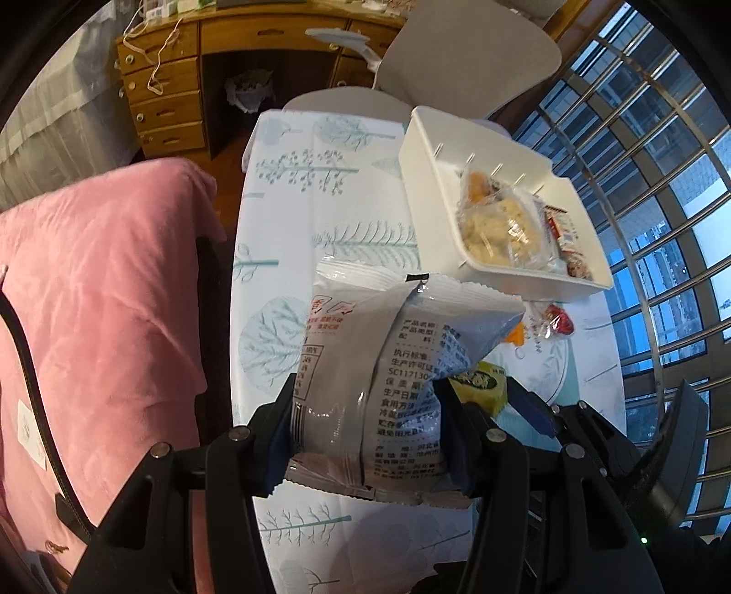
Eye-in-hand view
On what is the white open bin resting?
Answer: A cloth-covered table
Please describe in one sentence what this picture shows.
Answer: A black gripper holds a silvery-white food package above a table, with a white bin of packaged items nearby, a pink-covered surface to the left and a barred window to the right.
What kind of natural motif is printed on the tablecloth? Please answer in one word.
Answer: Trees
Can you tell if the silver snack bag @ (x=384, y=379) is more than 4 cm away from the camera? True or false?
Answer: true
